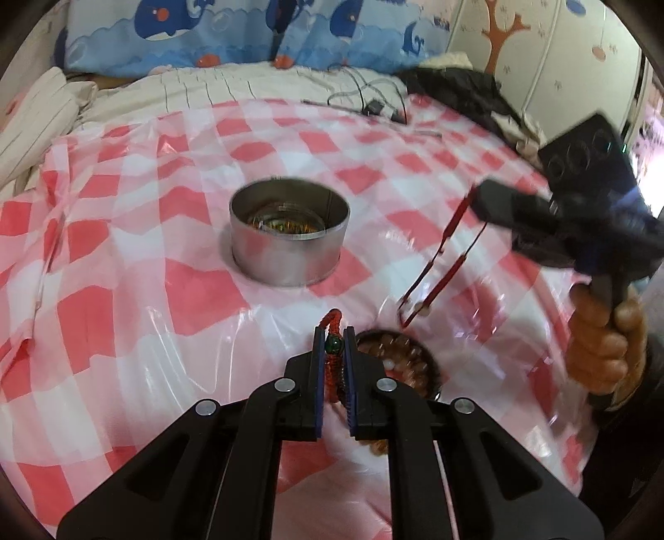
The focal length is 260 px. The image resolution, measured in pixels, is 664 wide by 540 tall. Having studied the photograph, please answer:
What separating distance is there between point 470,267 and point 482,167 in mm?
389

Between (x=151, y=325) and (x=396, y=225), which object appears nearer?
(x=151, y=325)

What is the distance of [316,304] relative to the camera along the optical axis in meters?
0.187

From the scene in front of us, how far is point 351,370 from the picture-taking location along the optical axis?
8.7cm

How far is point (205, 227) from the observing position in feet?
0.681

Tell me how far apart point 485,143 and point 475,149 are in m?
0.065

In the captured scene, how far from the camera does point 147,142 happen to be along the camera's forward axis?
0.296 metres

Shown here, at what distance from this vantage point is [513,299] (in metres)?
0.229

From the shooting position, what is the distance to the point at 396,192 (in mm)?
296

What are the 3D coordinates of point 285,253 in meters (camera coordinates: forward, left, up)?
(0.175, 0.031, 0.012)

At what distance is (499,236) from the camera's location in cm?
29.4

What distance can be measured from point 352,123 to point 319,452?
0.532m

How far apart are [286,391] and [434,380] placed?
0.121m

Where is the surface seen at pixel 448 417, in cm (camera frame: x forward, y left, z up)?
(6.3, -3.6, -4.5)

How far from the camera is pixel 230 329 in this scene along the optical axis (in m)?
0.148

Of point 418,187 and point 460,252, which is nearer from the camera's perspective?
point 460,252

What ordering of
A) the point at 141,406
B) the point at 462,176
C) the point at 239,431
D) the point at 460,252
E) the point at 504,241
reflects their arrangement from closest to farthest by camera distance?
the point at 239,431 < the point at 141,406 < the point at 460,252 < the point at 504,241 < the point at 462,176

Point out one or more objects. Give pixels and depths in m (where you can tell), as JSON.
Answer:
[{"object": "red-and-white checked plastic sheet", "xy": [125, 316], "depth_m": 0.121}, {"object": "red braided cord bracelet", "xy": [332, 328]}, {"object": "red string necklace", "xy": [445, 280]}, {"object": "round metal tin", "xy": [289, 238], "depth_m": 0.167}]
